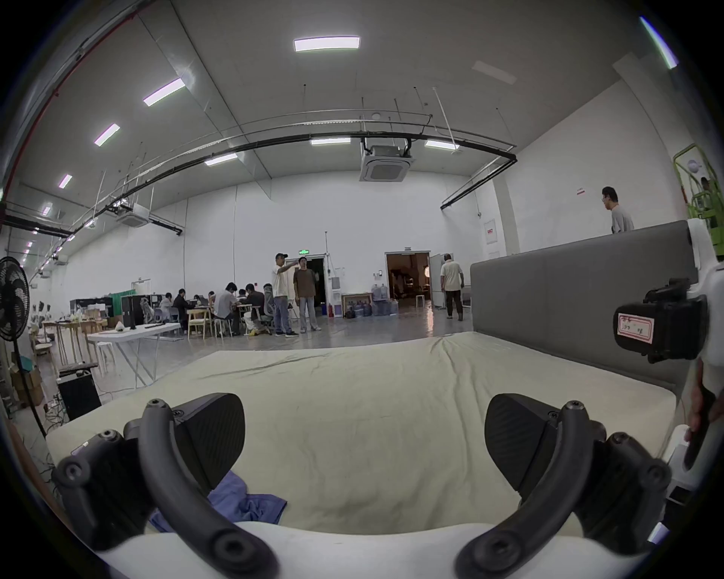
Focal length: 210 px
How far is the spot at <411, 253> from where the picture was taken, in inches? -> About 296.5 inches
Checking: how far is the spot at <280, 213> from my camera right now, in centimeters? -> About 703.5 centimeters
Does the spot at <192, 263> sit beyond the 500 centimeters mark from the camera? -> Yep
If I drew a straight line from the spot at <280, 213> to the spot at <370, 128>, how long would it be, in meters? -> About 4.215 meters
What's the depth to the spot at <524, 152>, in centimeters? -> About 507.2 centimeters
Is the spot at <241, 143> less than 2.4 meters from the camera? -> Nope
